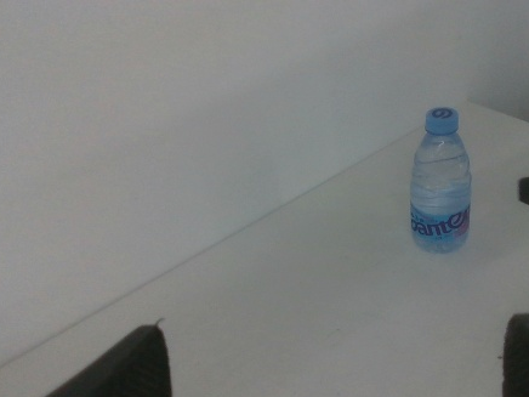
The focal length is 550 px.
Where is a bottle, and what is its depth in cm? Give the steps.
Position in the image: (442, 162)
Opposite edges: (411, 180), (470, 180)
Size in the image = 470 - 411 = 59 px
True size ≈ 5.9 cm
Distance from the camera = focal length * true size / size in the image = 550 * 5.9 / 59 = 55.0 cm
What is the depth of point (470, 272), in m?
0.589
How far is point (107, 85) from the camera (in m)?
0.513
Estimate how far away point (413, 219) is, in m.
0.609
